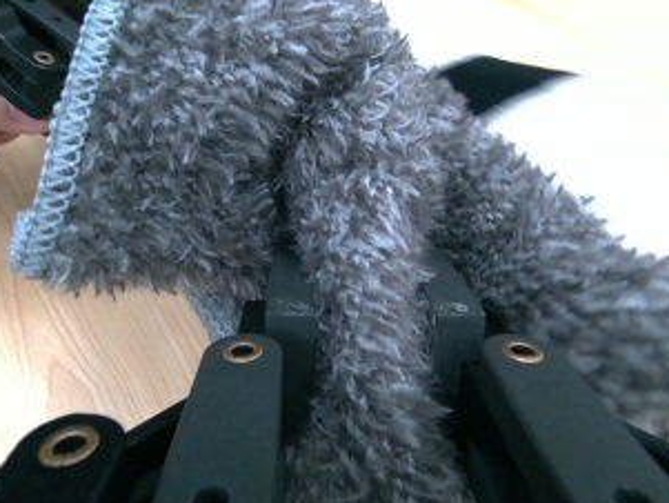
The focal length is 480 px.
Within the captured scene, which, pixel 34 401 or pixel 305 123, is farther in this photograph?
pixel 34 401

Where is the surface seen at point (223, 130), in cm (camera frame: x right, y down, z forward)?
(-2.1, -2.3, 9.1)

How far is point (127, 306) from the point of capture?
23.2 centimetres

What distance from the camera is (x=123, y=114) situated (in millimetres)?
89

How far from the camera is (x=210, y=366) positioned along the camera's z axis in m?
0.069

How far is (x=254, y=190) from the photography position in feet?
0.320

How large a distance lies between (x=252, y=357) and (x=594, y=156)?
9.83 inches

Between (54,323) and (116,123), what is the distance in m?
0.179

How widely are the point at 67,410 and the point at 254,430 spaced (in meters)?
0.196

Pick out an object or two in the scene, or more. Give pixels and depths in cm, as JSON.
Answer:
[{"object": "grey cloth", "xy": [334, 181], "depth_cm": 8.8}]

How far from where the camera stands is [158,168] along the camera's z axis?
92mm

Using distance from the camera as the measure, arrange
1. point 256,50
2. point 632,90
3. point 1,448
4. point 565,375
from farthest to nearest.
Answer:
point 632,90
point 1,448
point 256,50
point 565,375

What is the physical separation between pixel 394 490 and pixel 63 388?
0.646 feet

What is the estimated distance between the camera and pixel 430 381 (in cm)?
7.9

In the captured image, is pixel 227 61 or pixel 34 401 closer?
pixel 227 61

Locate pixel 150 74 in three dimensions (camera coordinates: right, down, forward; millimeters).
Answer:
(-35, -33, 88)

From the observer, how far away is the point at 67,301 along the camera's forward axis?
0.234 meters

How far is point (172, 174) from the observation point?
0.093m
